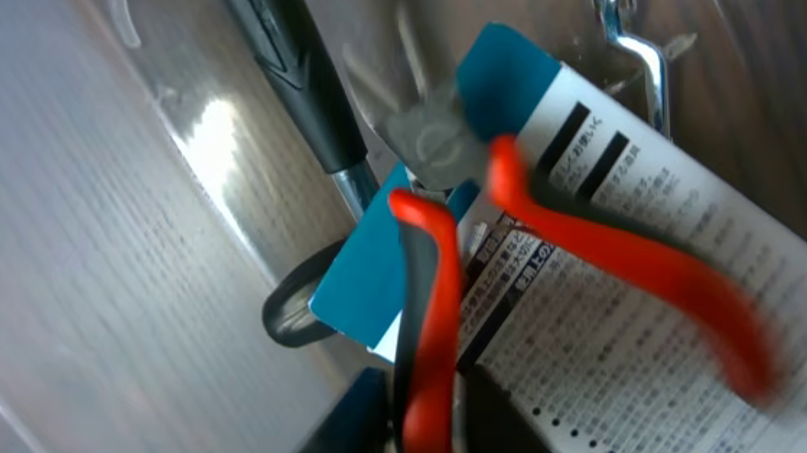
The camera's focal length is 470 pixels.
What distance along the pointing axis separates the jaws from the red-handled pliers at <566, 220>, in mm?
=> About 18mm
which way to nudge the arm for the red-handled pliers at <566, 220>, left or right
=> Right
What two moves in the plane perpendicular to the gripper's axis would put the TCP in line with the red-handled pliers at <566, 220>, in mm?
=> Right 31mm, then up 33mm
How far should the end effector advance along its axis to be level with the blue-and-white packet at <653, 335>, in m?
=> About 0.017m
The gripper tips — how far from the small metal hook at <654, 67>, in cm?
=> About 11.7cm
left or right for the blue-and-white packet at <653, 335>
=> Right
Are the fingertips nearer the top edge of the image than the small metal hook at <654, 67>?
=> No
